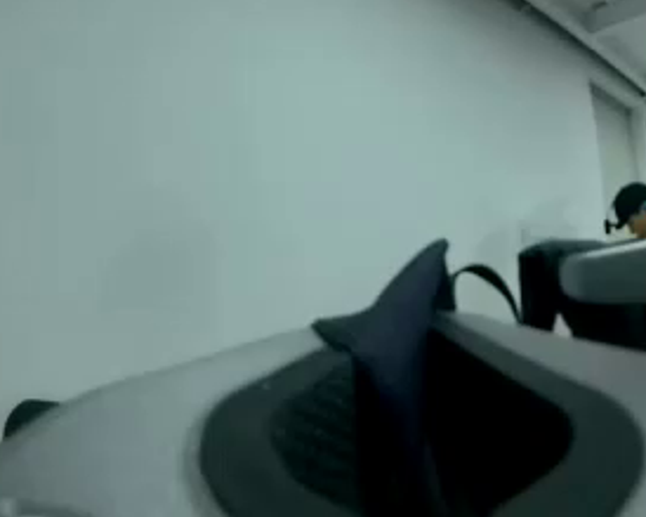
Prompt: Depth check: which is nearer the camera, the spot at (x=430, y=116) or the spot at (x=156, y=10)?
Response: The spot at (x=156, y=10).

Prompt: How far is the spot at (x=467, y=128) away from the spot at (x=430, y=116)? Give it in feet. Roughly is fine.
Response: 1 ft.

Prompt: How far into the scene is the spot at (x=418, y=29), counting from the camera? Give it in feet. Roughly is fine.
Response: 5 ft.

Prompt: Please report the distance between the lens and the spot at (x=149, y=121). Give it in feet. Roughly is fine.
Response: 4 ft.

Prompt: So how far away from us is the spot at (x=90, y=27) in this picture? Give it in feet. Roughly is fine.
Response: 3 ft.

